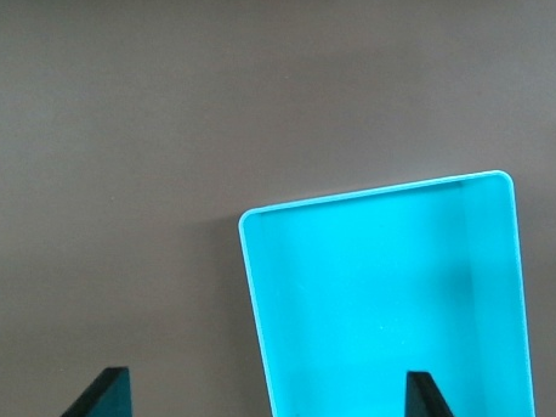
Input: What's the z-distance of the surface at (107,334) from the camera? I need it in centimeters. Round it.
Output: 53 centimeters
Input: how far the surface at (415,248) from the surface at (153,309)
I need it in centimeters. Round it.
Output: 29 centimeters
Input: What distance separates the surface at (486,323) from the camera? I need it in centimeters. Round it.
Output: 48 centimeters
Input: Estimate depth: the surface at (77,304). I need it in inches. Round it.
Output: 21 inches
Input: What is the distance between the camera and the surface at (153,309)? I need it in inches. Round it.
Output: 21 inches
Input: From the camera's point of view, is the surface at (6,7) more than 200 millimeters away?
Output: Yes
